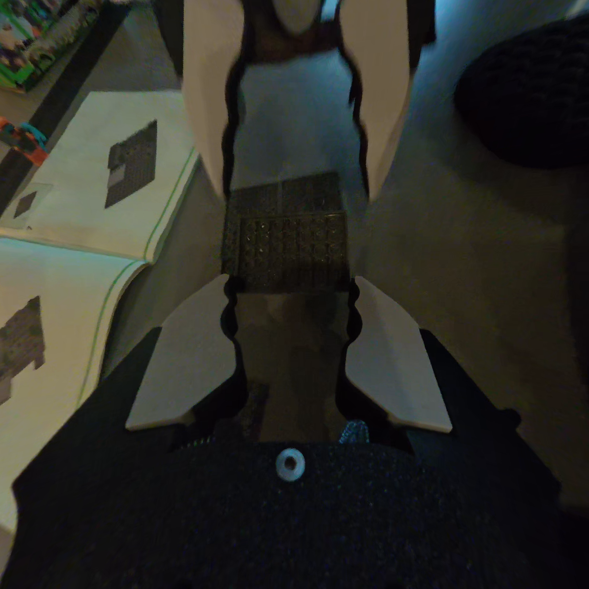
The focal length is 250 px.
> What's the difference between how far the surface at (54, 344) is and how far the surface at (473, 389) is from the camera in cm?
11.3 cm
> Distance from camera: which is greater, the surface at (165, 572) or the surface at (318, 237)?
the surface at (318, 237)
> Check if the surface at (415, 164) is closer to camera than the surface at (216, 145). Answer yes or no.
no
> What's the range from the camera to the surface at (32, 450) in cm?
17.0 cm
